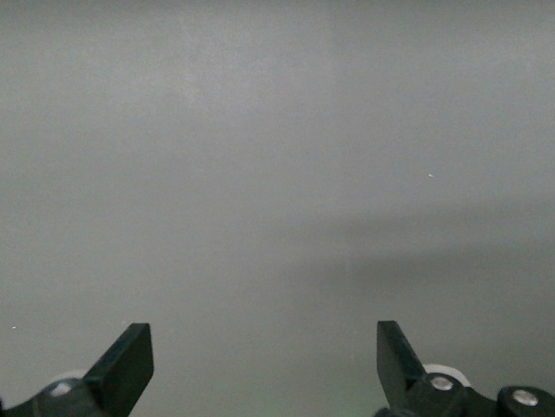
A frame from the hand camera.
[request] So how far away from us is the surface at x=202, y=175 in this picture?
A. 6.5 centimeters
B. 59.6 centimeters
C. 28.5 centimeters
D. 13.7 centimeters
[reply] B
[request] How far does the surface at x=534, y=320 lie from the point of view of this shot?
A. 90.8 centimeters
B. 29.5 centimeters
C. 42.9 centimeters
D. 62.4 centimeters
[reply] D
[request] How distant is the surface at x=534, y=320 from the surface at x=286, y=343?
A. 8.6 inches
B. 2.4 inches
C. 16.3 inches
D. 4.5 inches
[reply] C
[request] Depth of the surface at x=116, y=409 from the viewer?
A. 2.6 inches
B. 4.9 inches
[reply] B
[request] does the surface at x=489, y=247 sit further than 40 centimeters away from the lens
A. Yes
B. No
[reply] A
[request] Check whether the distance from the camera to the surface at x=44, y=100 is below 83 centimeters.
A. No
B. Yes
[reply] B
